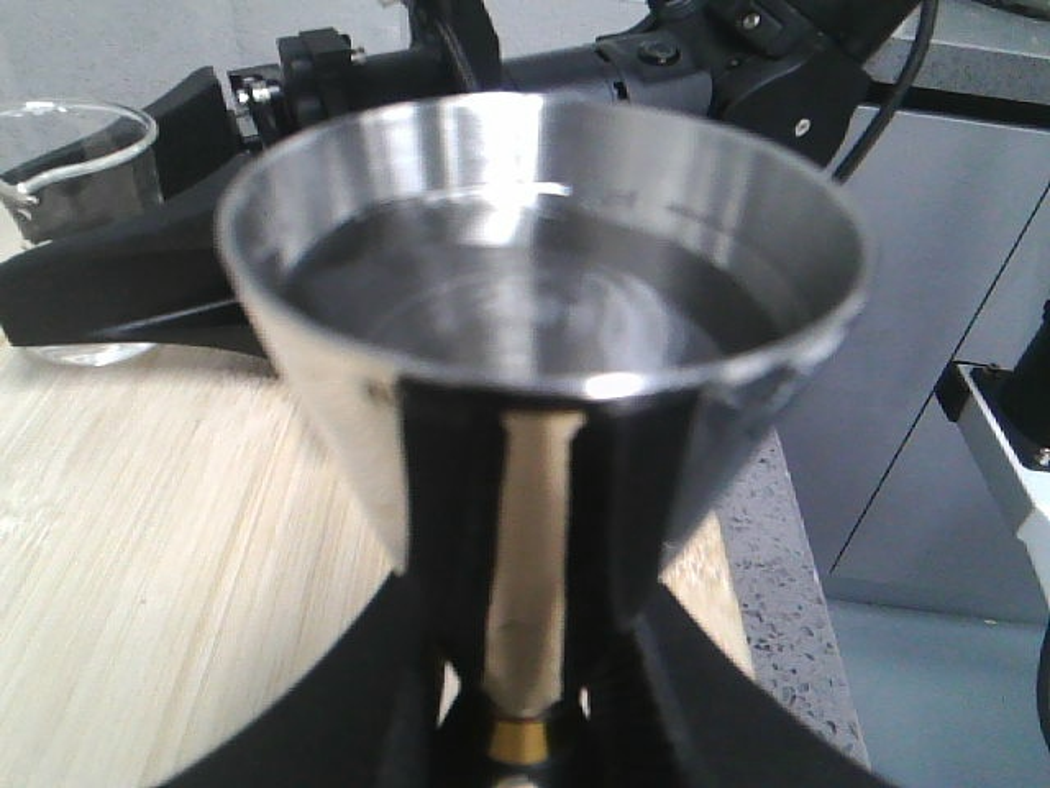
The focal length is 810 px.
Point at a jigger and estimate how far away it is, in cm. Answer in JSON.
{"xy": [542, 311], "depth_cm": 10.2}
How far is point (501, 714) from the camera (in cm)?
9.4
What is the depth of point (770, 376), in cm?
6.1
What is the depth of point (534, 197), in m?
0.103
